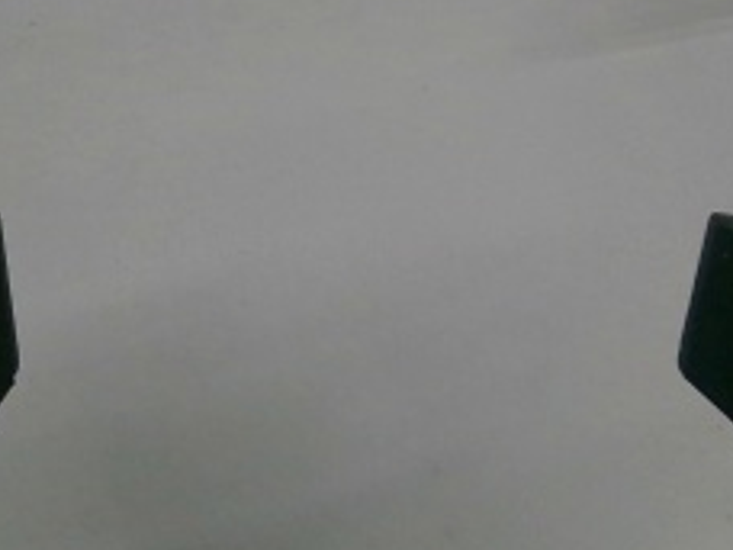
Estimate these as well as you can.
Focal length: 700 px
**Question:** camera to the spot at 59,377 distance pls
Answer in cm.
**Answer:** 15.9

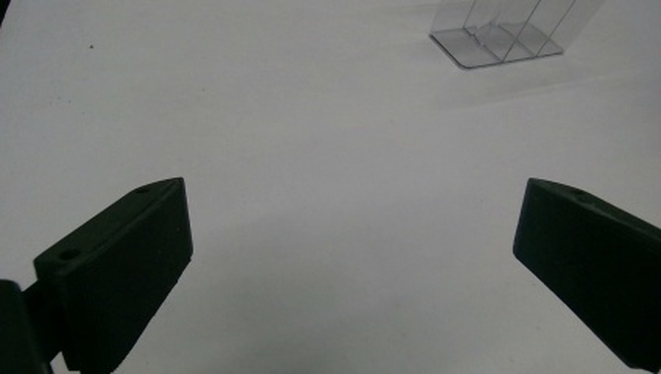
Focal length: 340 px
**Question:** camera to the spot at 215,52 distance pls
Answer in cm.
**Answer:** 26.2

